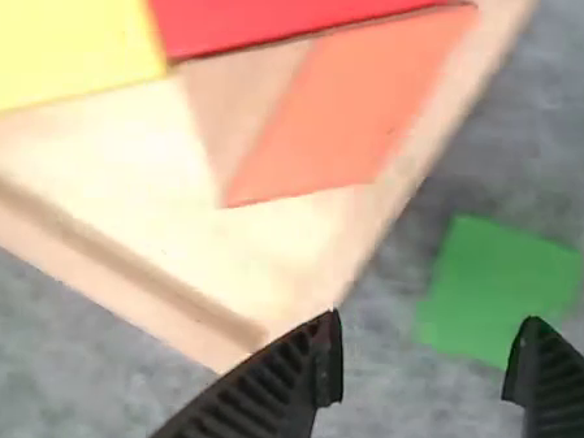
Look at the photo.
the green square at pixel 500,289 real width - 1.4 inches
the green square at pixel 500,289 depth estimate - 6.0 inches
